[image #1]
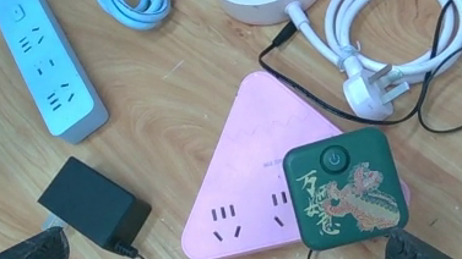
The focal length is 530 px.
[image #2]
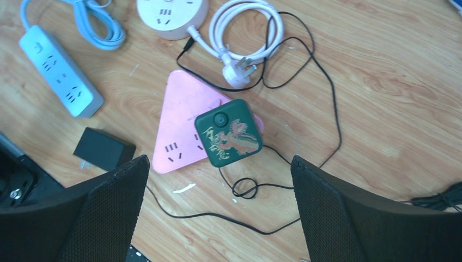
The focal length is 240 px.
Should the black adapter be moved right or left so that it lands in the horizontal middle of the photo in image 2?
right
